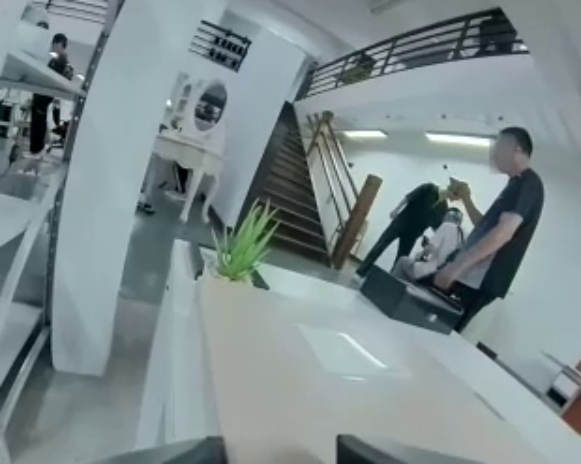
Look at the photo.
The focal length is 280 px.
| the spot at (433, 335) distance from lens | 59.5 cm. |
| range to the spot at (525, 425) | 32.7 cm. |
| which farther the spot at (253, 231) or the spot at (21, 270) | The spot at (21, 270). |
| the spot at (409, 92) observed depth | 367.0 cm. |
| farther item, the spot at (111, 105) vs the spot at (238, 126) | The spot at (238, 126). |
